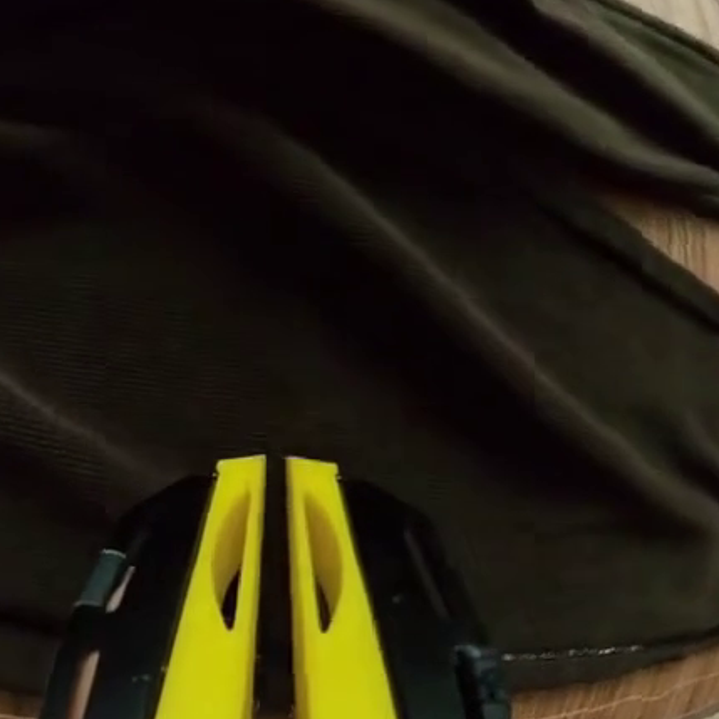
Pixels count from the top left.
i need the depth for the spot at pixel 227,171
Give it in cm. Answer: 15.3
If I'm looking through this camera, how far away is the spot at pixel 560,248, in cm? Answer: 21.4
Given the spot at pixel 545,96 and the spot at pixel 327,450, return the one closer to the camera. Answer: spot at pixel 327,450
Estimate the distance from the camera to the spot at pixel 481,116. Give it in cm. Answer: 18.5
